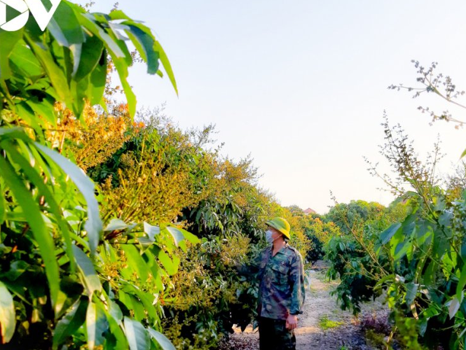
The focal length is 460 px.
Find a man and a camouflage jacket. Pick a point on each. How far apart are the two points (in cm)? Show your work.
Man: at (280, 310), depth ≈ 405.9 cm
Camouflage jacket: at (281, 283), depth ≈ 409.0 cm
Offset in the image plane ≈ 23.6 cm
Depth offset = 409.0 - 405.9 = 3.1 cm
Distance = √(offset in the image plane² + depth offset²) = √(23.6² + 3.1²) = 23.8 cm
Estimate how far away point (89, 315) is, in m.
1.331
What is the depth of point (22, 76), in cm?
137.1
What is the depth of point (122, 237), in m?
1.540
